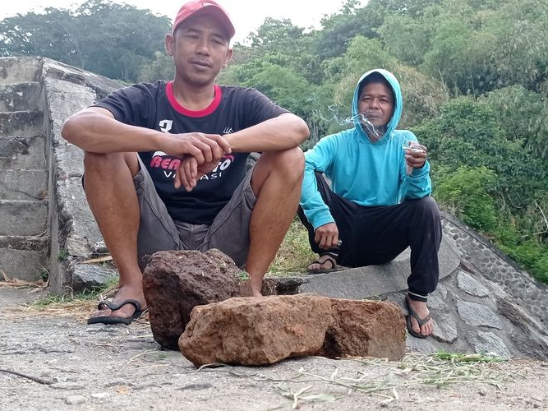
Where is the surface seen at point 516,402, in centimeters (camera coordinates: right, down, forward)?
(64, 52, 189)

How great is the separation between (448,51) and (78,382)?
34.4ft

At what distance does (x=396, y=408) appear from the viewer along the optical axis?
171 centimetres

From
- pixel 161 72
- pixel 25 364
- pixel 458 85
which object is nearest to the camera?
pixel 25 364

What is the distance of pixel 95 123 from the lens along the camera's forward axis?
293 cm

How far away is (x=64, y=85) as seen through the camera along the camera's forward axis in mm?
6282

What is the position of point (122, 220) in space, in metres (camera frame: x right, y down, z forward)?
(-0.66, 0.07, 3.11)

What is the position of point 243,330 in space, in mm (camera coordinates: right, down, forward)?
(-89, 368, 2101)

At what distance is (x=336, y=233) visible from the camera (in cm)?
394

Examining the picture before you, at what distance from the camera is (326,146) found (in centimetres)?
423

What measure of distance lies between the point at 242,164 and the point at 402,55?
1015 centimetres

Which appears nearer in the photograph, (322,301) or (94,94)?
(322,301)

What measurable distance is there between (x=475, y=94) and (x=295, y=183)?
28.7ft

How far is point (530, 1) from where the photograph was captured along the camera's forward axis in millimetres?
11274

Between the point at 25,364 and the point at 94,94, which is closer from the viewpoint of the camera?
the point at 25,364

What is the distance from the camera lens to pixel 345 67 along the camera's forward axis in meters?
13.8

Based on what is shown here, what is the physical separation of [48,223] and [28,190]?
495 mm

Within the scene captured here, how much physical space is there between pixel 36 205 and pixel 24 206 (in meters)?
0.09

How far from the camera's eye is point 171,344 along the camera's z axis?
8.33ft

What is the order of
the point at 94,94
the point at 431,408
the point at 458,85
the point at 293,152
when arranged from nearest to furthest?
the point at 431,408 → the point at 293,152 → the point at 94,94 → the point at 458,85

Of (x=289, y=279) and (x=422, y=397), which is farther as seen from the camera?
(x=289, y=279)

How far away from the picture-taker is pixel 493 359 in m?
2.58

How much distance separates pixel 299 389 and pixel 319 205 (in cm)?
217
